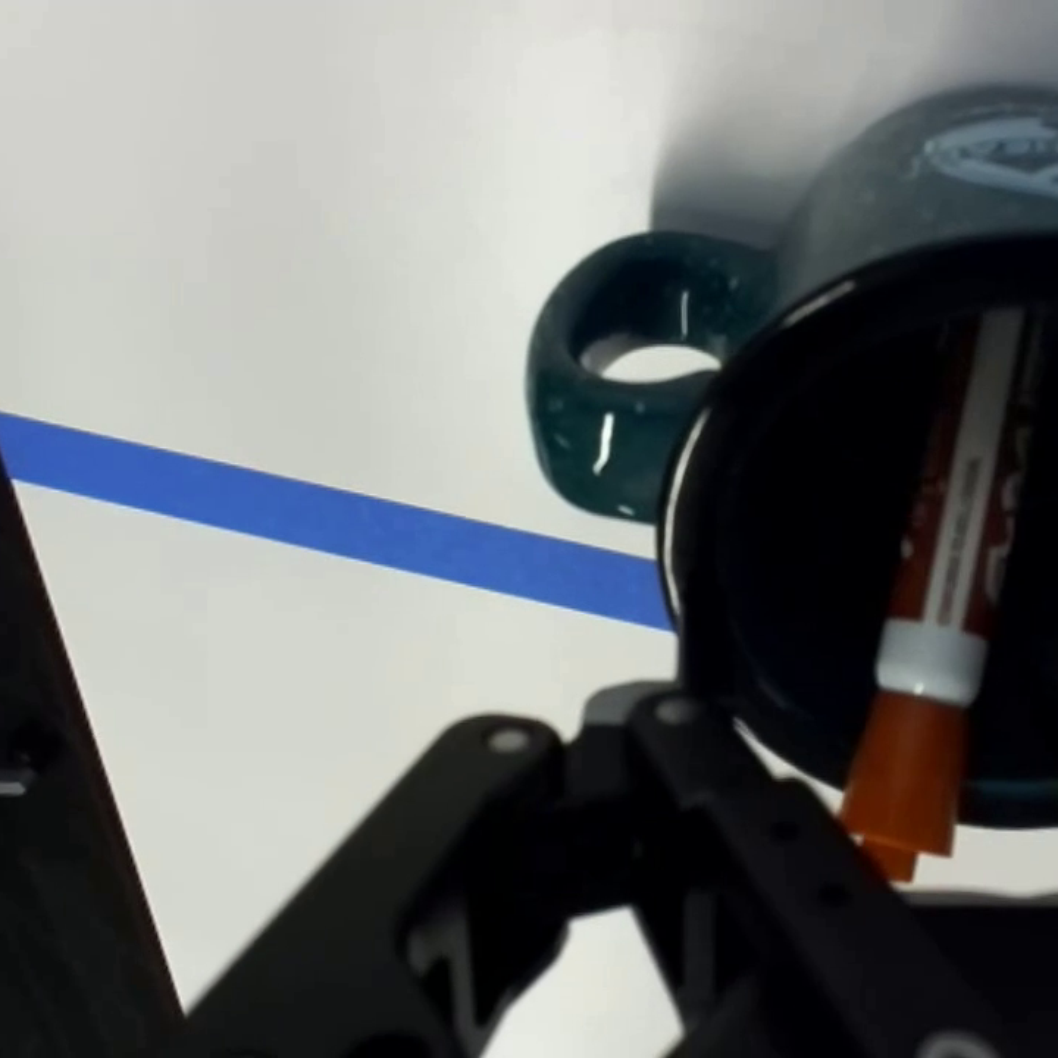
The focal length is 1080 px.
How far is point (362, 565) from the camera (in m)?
0.30
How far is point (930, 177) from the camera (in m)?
0.16
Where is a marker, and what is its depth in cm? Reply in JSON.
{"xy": [952, 545], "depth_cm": 17.2}
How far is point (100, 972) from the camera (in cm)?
217.5
